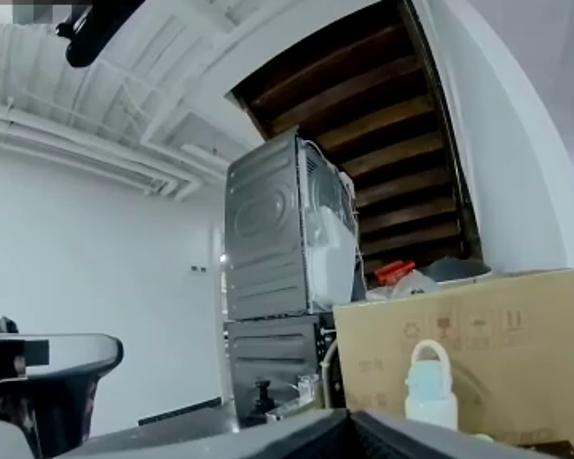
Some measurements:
**Distance to point (180, 206) exceeds distance to point (145, 426) by how much?**
2.24 m

**camera to point (244, 160) distance pls**
1.32 m

**For this image, determine the depth of point (257, 117).**
1.92 m

